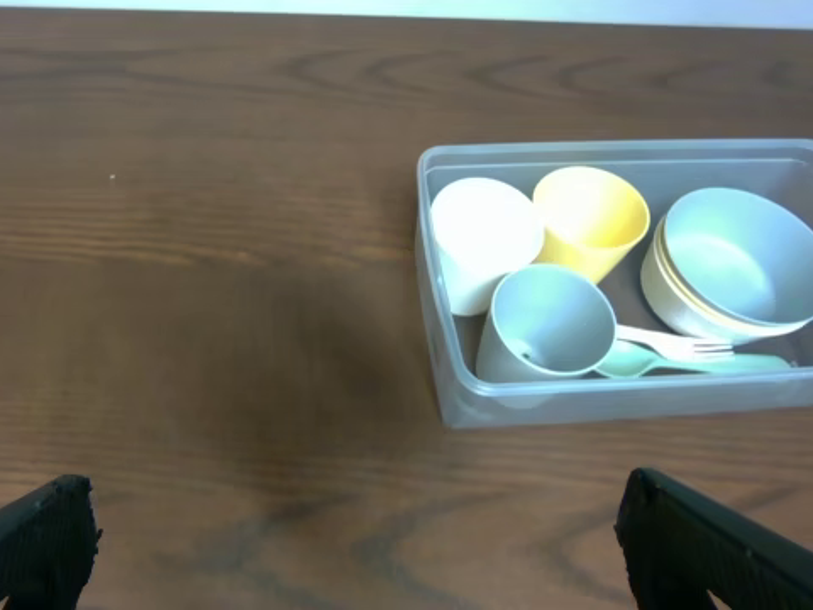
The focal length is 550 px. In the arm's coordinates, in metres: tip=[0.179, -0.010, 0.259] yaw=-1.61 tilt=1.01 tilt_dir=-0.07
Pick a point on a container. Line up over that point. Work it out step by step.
Container: at (647, 393)
Spot straight below the gripper: (317, 601)
Gap right in the picture ~ 0.186 m
Gap up in the picture ~ 0.103 m
Picture right, in the arm's axes = (cos(yaw), sin(yaw)) = (cos(-1.61), sin(-1.61)) = (-0.039, -0.999)
Picture up, in the arm's axes = (-sin(yaw), cos(yaw)) = (0.999, -0.039)
Move = gap right * picture right + gap up * picture up = 0.186 * (-0.039, -0.999) + 0.103 * (0.999, -0.039) = (0.096, -0.190) m
Goal = tip + move = (0.179, -0.010) + (0.096, -0.190) = (0.275, -0.200) m
Distance to move = sqrt(0.096**2 + (-0.190)**2) = 0.213 m
Lined up to begin with (within 0.02 m)? 0.213 >= 0.02, so no
